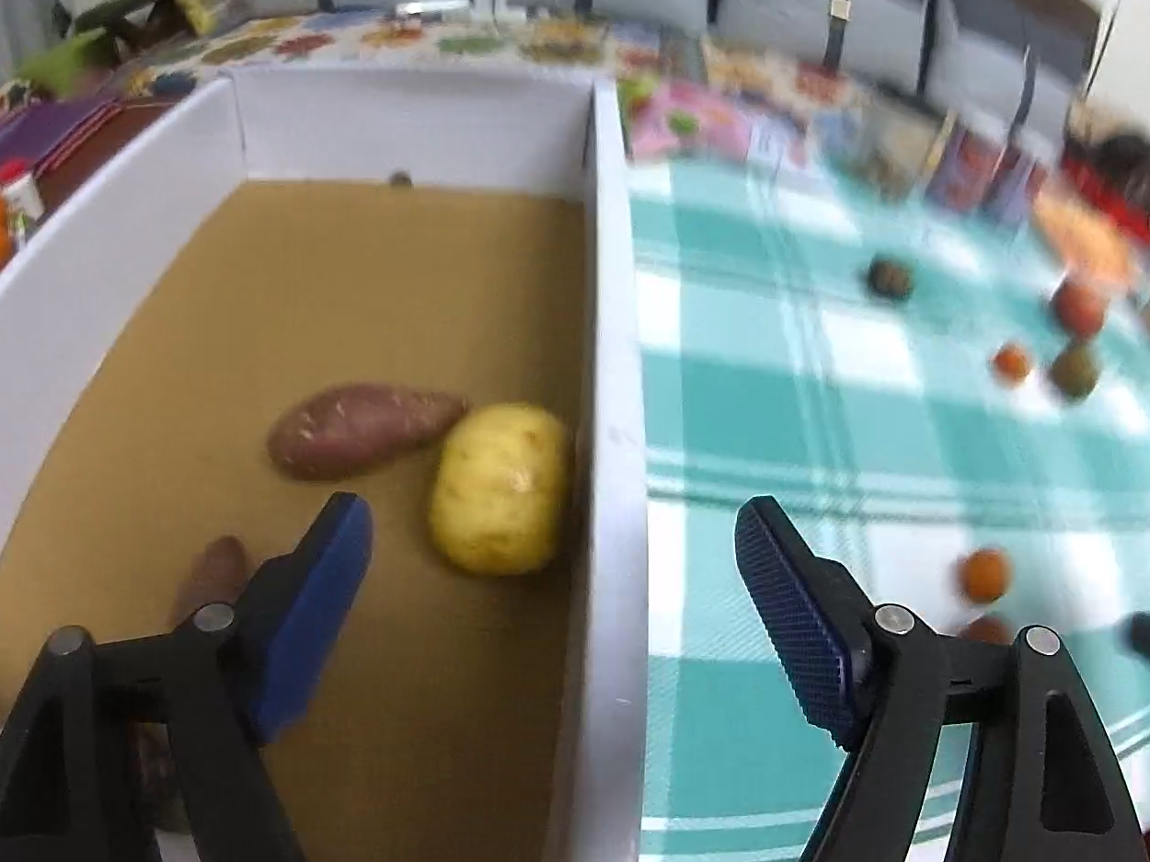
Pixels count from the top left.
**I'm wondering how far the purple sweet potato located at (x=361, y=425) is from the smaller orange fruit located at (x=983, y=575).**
31.5 cm

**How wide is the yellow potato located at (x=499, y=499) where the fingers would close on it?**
4.6 cm

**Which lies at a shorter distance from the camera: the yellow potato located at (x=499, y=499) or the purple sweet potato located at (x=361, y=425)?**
the yellow potato

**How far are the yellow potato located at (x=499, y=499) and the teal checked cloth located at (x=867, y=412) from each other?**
24.3 cm

